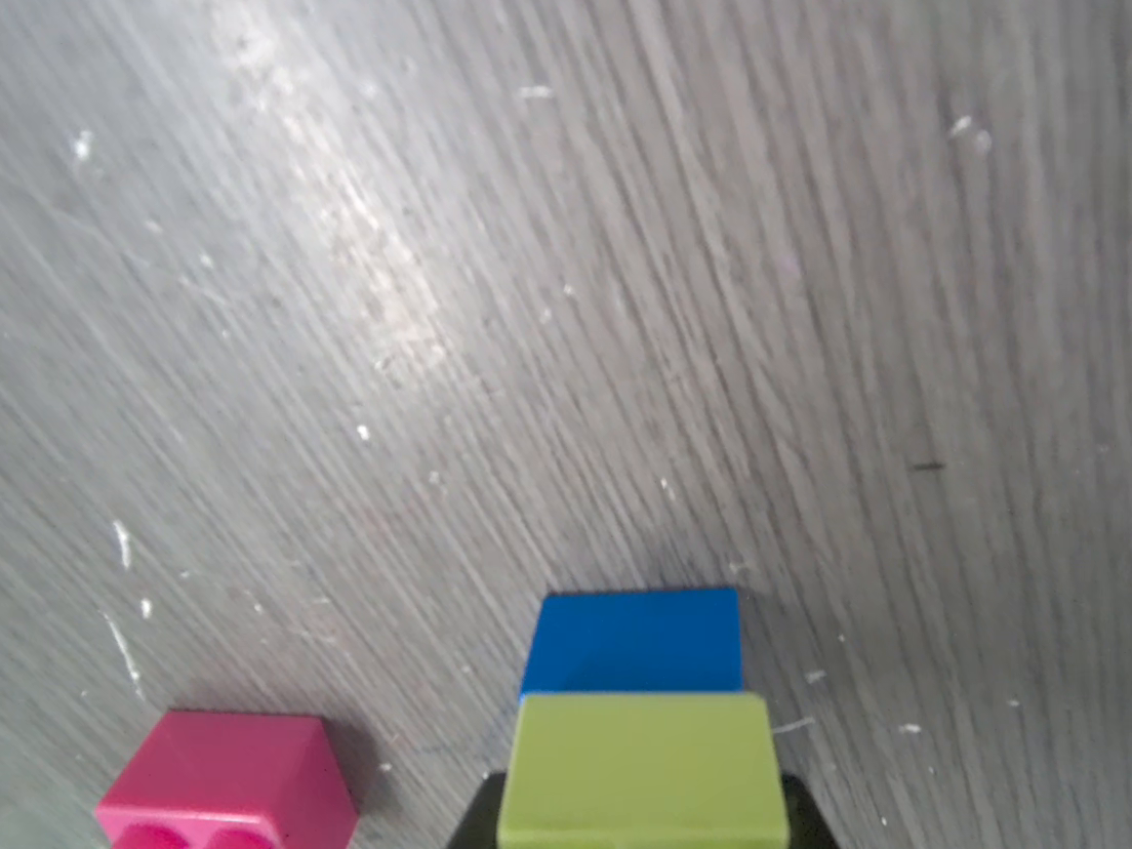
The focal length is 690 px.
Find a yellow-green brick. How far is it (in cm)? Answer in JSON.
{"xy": [639, 755], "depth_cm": 8.6}
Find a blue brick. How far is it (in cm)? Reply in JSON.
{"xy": [634, 644], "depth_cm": 10.4}
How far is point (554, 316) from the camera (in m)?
0.09
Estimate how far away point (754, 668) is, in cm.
11.9
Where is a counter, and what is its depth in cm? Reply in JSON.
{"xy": [1098, 326], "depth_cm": 8.6}
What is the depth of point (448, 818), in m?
0.15
